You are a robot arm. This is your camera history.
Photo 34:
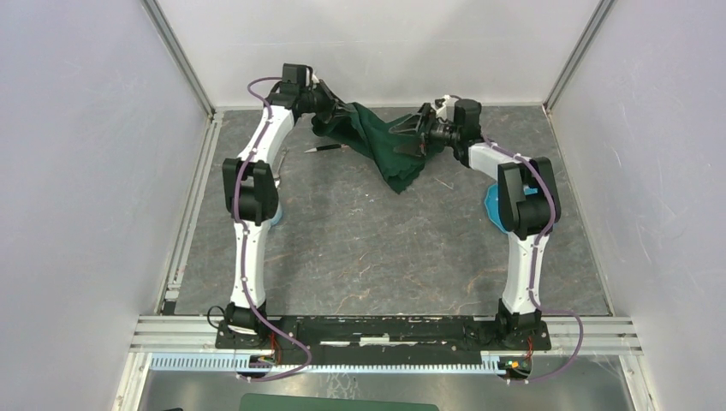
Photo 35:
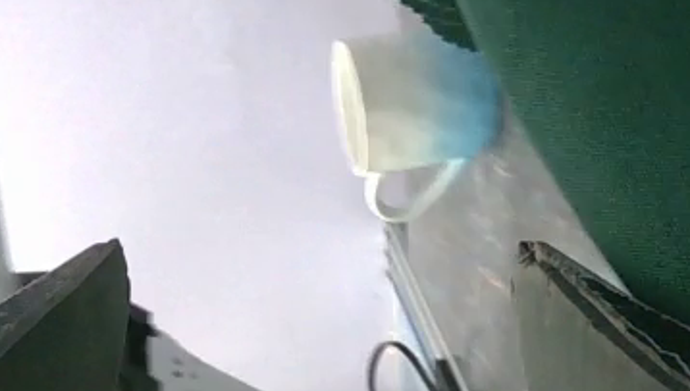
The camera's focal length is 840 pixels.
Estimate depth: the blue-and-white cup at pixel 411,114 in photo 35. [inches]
About 19.8 inches
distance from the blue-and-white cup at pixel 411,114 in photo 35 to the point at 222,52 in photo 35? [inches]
About 14.2 inches
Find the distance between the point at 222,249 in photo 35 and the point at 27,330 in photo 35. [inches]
About 32.9 inches
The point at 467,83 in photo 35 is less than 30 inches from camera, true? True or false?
True
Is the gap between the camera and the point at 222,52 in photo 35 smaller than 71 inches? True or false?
True
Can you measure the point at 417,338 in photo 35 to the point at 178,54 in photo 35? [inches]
About 14.8 inches
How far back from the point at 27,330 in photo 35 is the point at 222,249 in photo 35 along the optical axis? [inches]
About 32.6 inches
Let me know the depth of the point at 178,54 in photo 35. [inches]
About 31.6 inches
